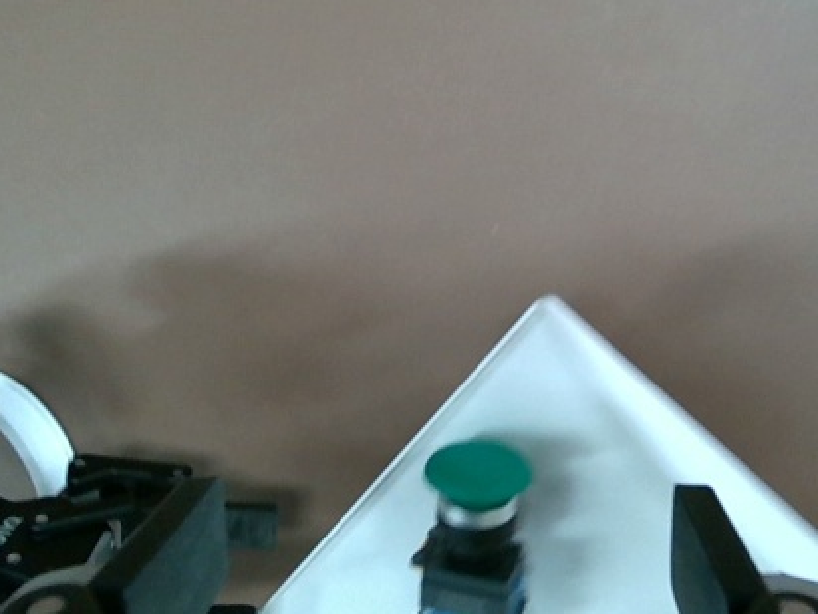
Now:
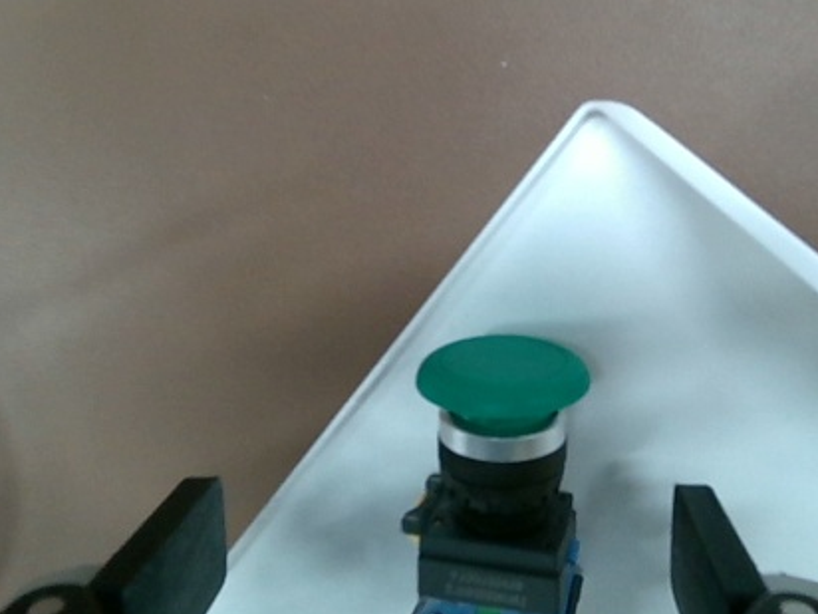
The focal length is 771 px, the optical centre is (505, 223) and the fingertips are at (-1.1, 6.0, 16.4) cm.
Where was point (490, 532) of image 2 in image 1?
[466, 568]
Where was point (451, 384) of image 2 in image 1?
[445, 476]
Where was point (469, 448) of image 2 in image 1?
[456, 516]
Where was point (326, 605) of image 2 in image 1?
[356, 612]
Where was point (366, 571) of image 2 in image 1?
[384, 591]
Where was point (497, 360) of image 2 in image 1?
[475, 462]
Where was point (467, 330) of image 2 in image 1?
[456, 438]
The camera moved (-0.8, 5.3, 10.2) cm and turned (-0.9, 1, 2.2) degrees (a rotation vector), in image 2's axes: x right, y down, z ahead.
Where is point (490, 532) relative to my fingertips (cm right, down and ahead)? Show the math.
Same point in image 1: (466, 568)
Lens distortion: small, but the shift is too small to rely on once the turn is undone
Depth ≈ 17.6 cm
Right of the camera = (x − centre x) × depth ÷ focal length = (490 − 505) × 17.6 ÷ 771 = -0.3 cm
Down from the camera = (y − centre y) × depth ÷ focal length = (532 − 223) × 17.6 ÷ 771 = 7.1 cm
From the fingertips = (right, down, depth) − fingertips = (-0.3, 7.1, 17.6) − (-1.1, 6.0, 16.4) = (0.8, 1.1, 1.2) cm
Between the fingers? maybe
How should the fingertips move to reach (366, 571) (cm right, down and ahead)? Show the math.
Same point in image 1: (384, 591)
Lens distortion: small, but the shift is too small to rely on once the turn is undone
Depth ≈ 22.7 cm
Right of the camera = (x − centre x) × depth ÷ focal length = (366 − 505) × 22.7 ÷ 771 = -4.1 cm
Down from the camera = (y − centre y) × depth ÷ focal length = (571 − 223) × 22.7 ÷ 771 = 10.2 cm
From the fingertips = (right, down, depth) − fingertips = (-4.1, 10.2, 22.7) − (-1.1, 6.0, 16.4) = (-3.0, 4.2, 6.3) cm
Between the fingers? no
